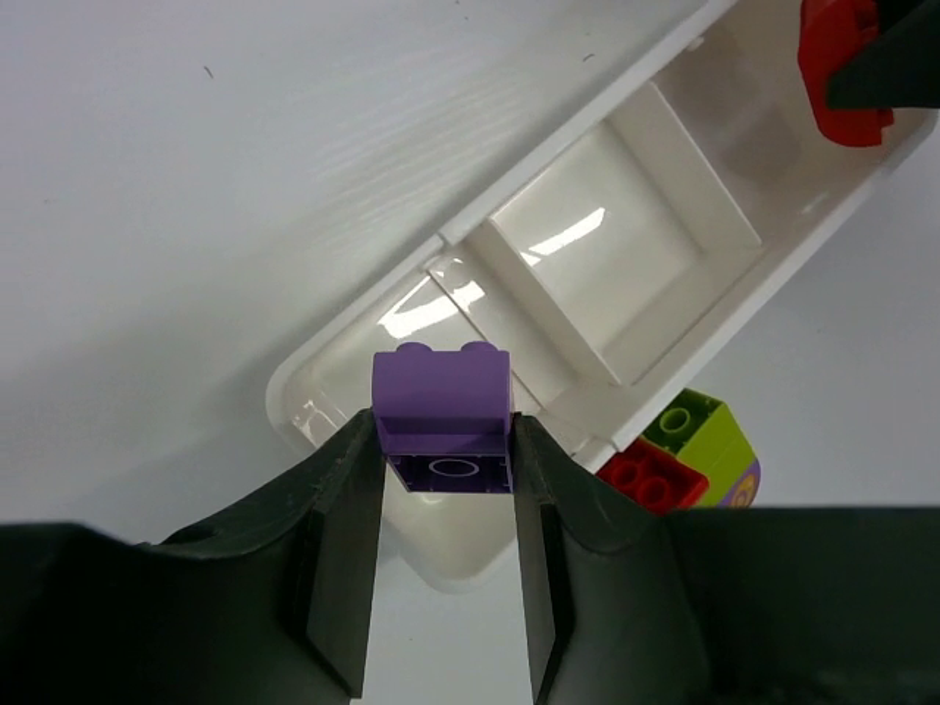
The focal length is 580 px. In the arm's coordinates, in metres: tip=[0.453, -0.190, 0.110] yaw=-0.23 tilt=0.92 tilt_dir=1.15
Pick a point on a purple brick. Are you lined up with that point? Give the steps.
Purple brick: at (442, 394)
Spot straight below the gripper: (449, 424)
Offset right in the image ≈ -0.005 m
Offset up in the image ≈ 0.008 m
Image right, in the arm's axes = (cos(yaw), sin(yaw)) = (cos(-0.23), sin(-0.23)) = (0.974, -0.228)
Image up, in the arm's axes = (-sin(yaw), cos(yaw)) = (0.228, 0.974)
Move = offset right * image right + offset up * image up = -0.005 * (0.974, -0.228) + 0.008 * (0.228, 0.974) = (-0.003, 0.009) m
New position = tip + move = (0.453, -0.190) + (-0.003, 0.009) = (0.450, -0.181) m
Distance to move = sqrt((-0.003)^2 + 0.009^2) = 0.009 m
Lined up (within 0.02 m)? 0.009 < 0.02, so yes
